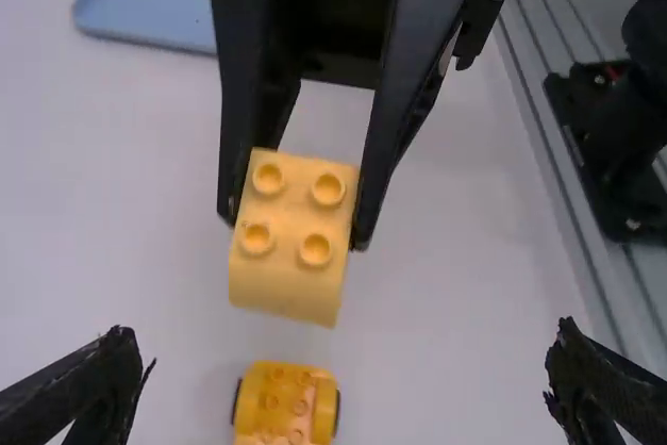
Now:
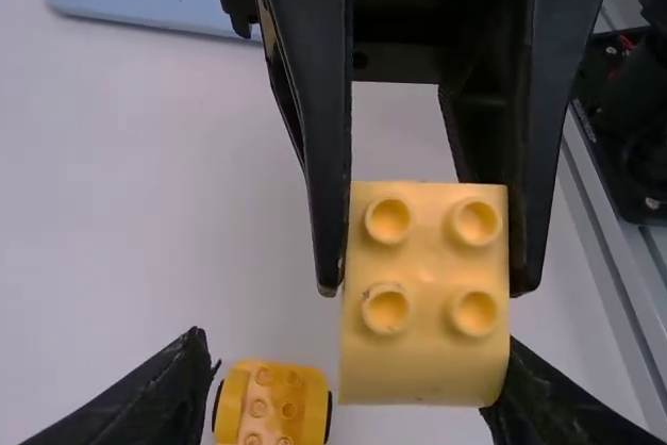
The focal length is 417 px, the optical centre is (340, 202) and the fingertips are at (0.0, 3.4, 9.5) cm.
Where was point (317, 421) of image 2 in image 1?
[327, 416]
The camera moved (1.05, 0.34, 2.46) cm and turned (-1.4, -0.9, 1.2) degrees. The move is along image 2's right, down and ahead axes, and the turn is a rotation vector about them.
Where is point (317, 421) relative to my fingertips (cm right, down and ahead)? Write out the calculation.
Same point in image 1: (327, 416)
Lens distortion: small
With the camera's turn undone = (327, 416) rotated by (1.4, 0.9, -1.2) degrees = (338, 403)
Parallax in x = 338 − 317 = 21 px
Pixels from centre = 338 − 340 = -2 px
Depth = (focal length × move right − pixels from centre × move ahead) / parallax = (417 × 1.05 − (-2) × 2.46) / 21 = (437.85 − (-4.92)) / 21 = 442.77 / 21 = 21.1 cm
Right of the camera = (x − centre x) × depth / focal length = (317 − 340) × 21.1 / 417 = -1.2 cm
Down from the camera = (y − centre y) × depth / focal length = (421 − 202) × 21.1 / 417 = 11.1 cm
From the fingertips = (right, down, depth) − fingertips = (-1.2, 11.1, 21.1) − (0.0, 3.4, 9.5) = (-1.2, 7.7, 11.6) cm
Between the fingers? no
